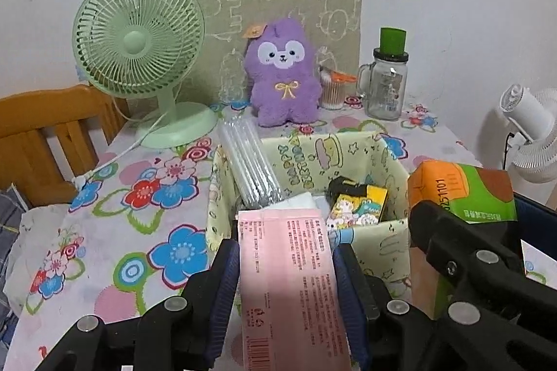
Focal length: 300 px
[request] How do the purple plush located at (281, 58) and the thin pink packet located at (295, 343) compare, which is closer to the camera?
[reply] the thin pink packet
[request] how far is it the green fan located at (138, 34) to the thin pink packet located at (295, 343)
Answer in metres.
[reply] 0.425 m
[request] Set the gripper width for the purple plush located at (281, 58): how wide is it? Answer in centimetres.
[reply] 12.4 cm
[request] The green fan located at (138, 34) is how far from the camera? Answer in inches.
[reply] 14.1 in
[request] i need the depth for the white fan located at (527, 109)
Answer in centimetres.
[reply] 55.5 cm
